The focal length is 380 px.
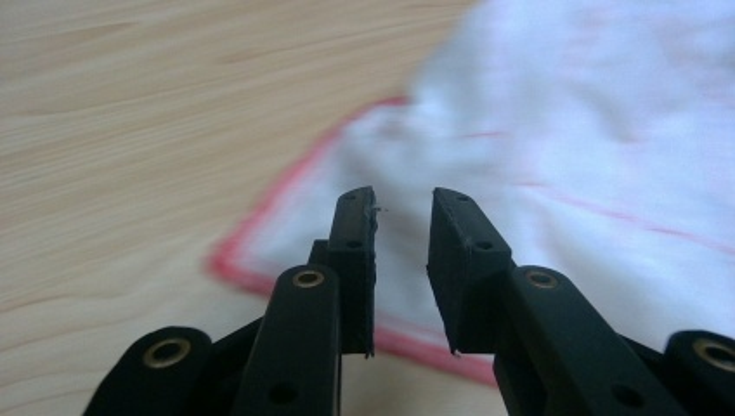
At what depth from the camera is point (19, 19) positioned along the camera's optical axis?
20.9 centimetres

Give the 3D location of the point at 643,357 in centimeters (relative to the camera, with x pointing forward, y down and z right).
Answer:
(6.1, 2.5, 4.6)

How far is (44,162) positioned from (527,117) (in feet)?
0.734

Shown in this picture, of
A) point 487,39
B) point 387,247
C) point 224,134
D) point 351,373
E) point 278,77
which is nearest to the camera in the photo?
point 351,373

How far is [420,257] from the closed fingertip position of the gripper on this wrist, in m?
0.037

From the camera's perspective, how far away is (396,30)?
0.219 metres

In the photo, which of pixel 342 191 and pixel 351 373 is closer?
pixel 351 373

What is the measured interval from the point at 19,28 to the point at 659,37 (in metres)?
0.370

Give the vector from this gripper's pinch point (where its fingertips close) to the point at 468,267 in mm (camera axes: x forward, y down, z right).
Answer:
(-38, 5, 10)

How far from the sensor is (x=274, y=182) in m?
0.161

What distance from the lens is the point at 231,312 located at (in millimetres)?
132

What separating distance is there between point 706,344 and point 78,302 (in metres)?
0.172

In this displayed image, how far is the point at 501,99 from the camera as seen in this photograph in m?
0.193

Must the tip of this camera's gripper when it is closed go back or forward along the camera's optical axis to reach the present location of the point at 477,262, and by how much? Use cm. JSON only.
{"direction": "back", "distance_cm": 3.9}

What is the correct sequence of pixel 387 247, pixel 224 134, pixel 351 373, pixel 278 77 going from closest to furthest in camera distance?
pixel 351 373, pixel 387 247, pixel 224 134, pixel 278 77

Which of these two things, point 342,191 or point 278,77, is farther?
point 278,77

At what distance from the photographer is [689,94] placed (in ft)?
0.664

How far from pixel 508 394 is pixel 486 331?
12 millimetres

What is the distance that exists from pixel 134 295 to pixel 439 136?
0.466ft

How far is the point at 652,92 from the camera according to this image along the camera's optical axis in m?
0.201

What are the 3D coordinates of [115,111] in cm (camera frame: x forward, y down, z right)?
(17.8, -4.6, -11.9)

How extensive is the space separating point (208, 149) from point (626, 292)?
18.2cm

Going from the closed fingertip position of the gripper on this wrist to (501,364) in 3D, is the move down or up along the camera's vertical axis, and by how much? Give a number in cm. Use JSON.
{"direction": "down", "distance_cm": 2.4}

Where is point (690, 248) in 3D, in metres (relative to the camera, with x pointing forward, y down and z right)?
(0.153, 0.017, 0.134)

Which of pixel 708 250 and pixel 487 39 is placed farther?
pixel 487 39

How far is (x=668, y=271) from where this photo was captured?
14.8 centimetres

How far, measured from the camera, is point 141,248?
0.143 meters
